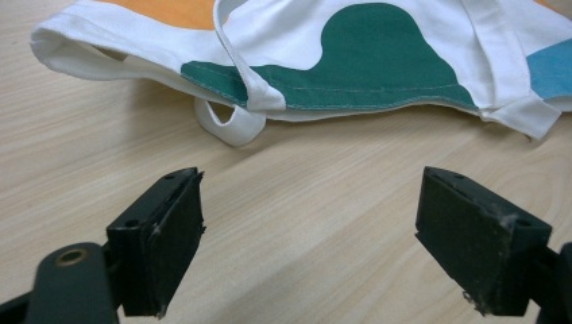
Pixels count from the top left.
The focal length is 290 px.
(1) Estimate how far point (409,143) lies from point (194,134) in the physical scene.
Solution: 14.3 cm.
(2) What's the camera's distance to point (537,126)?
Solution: 20.8 cm.
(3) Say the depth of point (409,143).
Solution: 19.7 cm.
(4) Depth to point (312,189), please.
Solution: 16.7 cm.
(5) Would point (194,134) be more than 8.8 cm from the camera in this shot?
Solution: Yes.
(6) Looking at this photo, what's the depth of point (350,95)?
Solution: 20.5 cm.
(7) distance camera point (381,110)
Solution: 20.5 cm.
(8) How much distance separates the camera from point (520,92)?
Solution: 21.5 cm.
